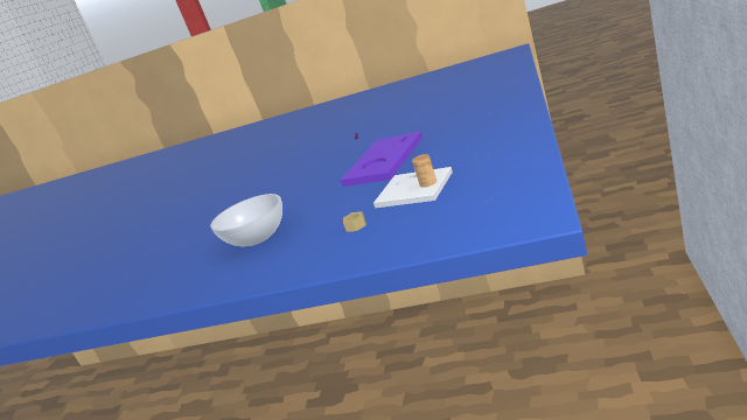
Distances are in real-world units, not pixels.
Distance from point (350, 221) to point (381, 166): 174 mm
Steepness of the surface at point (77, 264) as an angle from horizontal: 0°
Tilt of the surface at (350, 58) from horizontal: 90°
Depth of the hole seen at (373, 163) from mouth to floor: 5 mm
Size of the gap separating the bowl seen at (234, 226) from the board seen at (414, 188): 125 mm
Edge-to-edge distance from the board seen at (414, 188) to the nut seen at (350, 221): 34 mm
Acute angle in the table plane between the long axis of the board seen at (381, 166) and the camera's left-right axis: 67°
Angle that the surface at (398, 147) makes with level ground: 2°
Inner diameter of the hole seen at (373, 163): 40 mm
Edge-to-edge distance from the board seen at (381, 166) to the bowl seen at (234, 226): 106 mm
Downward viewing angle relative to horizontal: 22°
